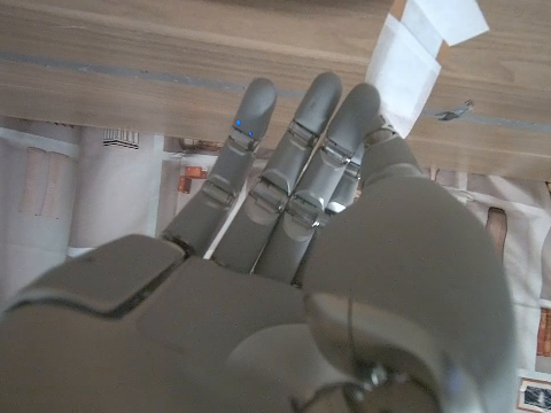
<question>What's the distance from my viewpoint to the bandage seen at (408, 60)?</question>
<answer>Looks like 0.125 metres.</answer>
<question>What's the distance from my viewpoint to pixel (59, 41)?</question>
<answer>Looks like 0.263 metres.</answer>
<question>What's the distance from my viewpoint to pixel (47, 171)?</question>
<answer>Looks like 0.597 metres.</answer>
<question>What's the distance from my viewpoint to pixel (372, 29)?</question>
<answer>Looks like 0.185 metres.</answer>
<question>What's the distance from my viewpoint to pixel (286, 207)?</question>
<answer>Looks like 0.114 metres.</answer>
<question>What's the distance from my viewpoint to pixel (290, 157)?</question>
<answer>Looks like 0.112 metres.</answer>
